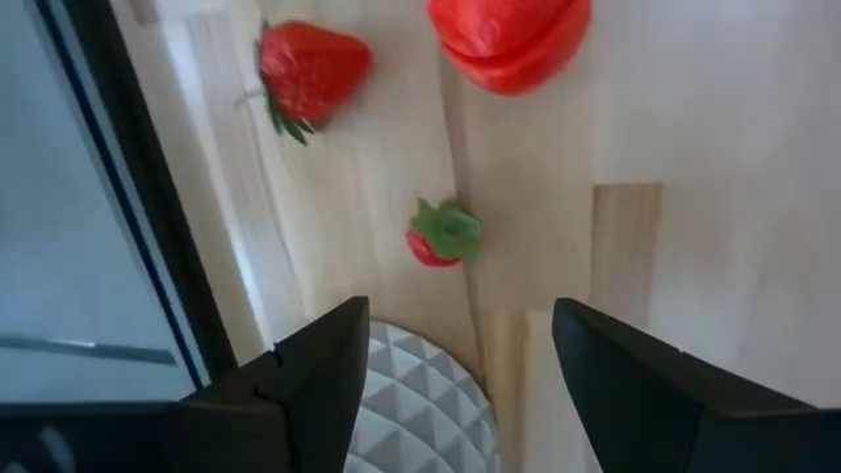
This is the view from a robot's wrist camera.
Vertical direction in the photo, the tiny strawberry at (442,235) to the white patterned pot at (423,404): down.
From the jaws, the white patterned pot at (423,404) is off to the left as seen in the photo.
